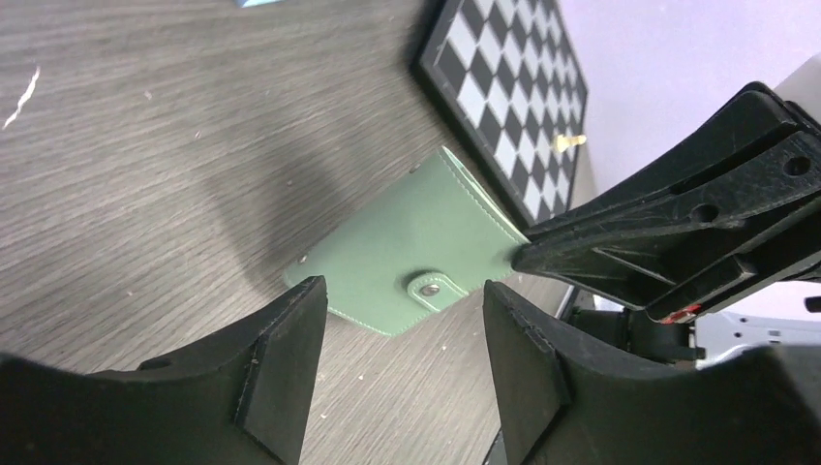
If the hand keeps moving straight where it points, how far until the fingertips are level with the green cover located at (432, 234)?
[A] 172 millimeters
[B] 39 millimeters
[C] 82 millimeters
[B]
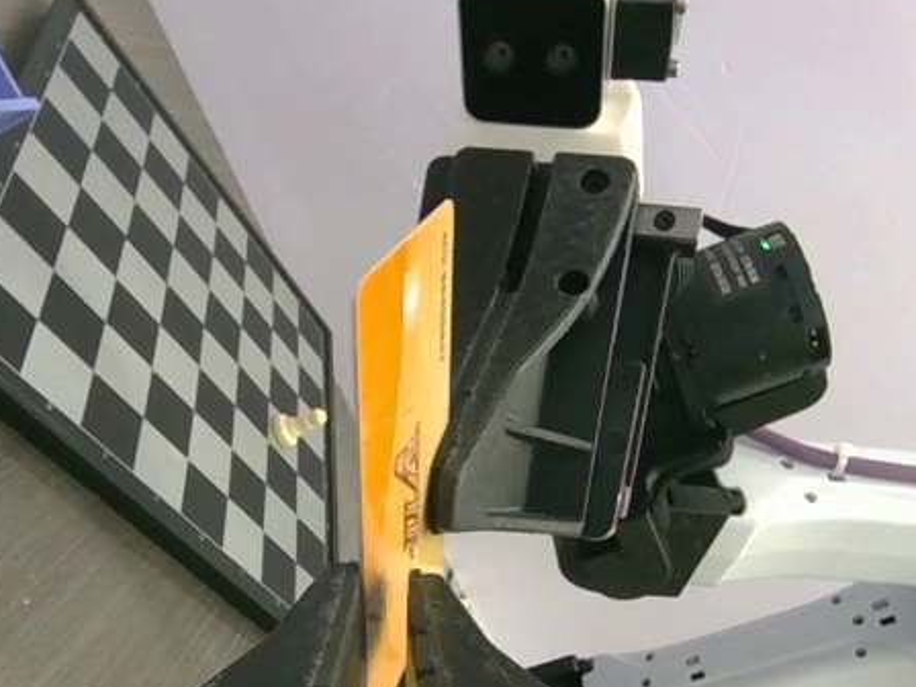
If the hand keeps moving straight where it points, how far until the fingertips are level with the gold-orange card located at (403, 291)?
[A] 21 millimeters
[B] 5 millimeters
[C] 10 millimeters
[A]
